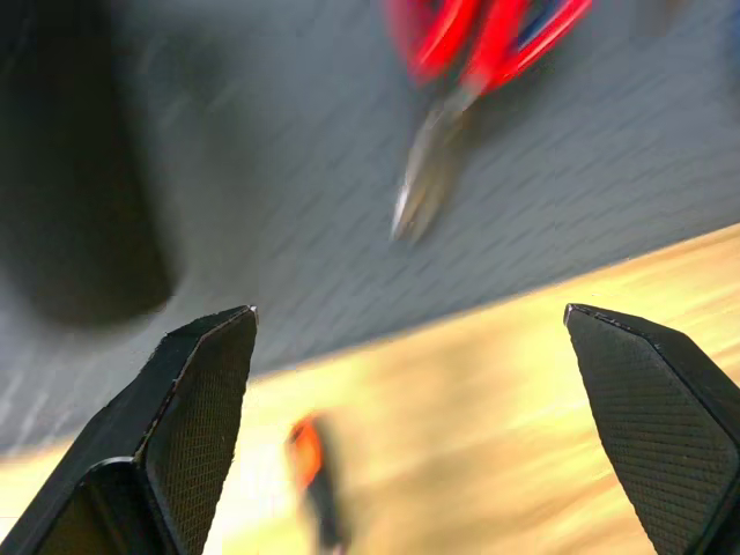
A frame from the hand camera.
The 3D distance between the point at 618,422 and the point at 491,433 comes to 9 inches.
Measured in 3D, the distance from the point at 513,480 to the point at 633,380 is 9 inches.
In this photo, of the point at 646,272 and the point at 200,443, the more distant one is the point at 646,272.
